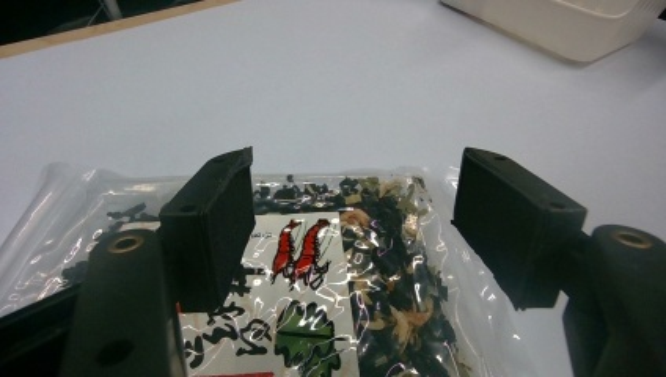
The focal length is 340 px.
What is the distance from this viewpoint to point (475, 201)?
0.323ft

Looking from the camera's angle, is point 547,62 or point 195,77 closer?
point 195,77

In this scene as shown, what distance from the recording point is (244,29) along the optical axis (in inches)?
15.12

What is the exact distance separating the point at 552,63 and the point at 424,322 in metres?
0.344

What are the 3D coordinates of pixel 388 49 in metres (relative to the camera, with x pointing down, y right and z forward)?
(-0.150, 0.062, 0.368)

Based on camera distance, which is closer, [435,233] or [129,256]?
[129,256]

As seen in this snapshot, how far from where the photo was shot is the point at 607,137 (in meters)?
0.284

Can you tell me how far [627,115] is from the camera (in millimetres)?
306

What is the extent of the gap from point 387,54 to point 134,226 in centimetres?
29.2

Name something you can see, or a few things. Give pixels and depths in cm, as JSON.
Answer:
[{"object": "bag", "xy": [346, 267], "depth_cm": 16.8}]

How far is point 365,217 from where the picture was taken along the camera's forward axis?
7.62 inches

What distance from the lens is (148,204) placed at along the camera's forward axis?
8.13 inches

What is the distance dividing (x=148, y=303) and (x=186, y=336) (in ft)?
0.339

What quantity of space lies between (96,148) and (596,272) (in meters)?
0.292

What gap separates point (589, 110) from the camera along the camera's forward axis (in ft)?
1.010

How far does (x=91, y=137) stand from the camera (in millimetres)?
255

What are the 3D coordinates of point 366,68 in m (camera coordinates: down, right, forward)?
(-0.119, 0.035, 0.340)

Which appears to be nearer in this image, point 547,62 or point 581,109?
point 581,109
